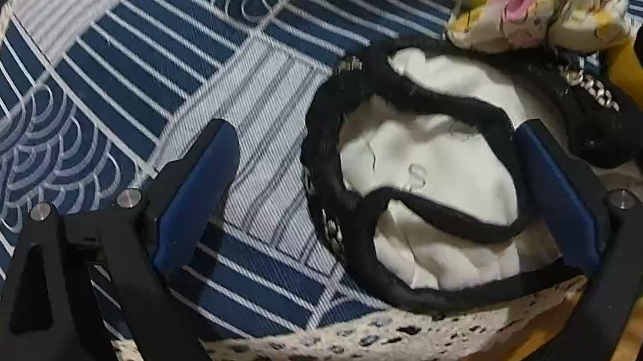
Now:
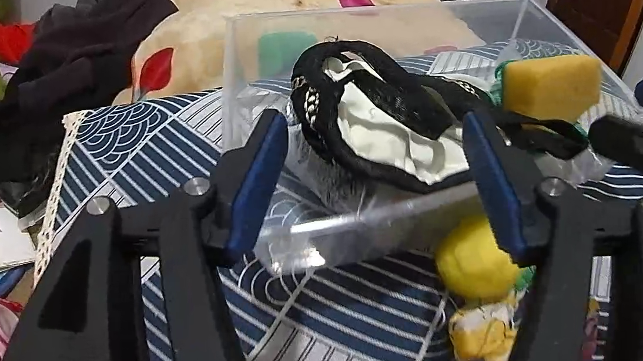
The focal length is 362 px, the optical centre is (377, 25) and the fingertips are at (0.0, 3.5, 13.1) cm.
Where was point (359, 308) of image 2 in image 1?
[349, 26]
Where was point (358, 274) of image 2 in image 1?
out of view
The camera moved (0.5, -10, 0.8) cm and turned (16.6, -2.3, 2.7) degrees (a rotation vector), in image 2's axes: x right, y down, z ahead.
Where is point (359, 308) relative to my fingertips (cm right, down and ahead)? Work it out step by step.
Same point in image 1: (349, 26)
Lens distortion: too large to triangulate
Depth ≈ 14.5 cm
Right of the camera ≈ -0.9 cm
Down from the camera ≈ 14.7 cm
Offset = (right, down, depth) - fingertips = (-0.9, 14.7, 14.5) - (0.0, 3.5, 13.1) = (-0.9, 11.2, 1.4) cm
Between the fingers? no
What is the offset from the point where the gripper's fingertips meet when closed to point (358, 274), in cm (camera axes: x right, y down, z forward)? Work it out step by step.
Same point in image 1: out of view, so can't triangulate
Depth ≈ 16.3 cm
Right of the camera ≈ -1.0 cm
Down from the camera ≈ 13.6 cm
Offset = (right, down, depth) - fingertips = (-1.0, 13.6, 16.3) - (0.0, 3.5, 13.1) = (-1.0, 10.1, 3.2) cm
Between the fingers? no
